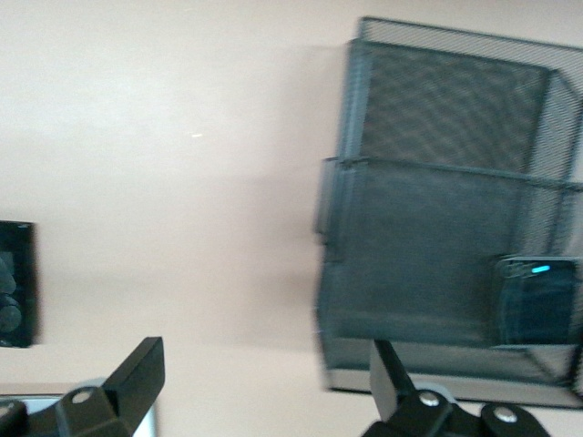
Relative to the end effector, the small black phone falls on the right.
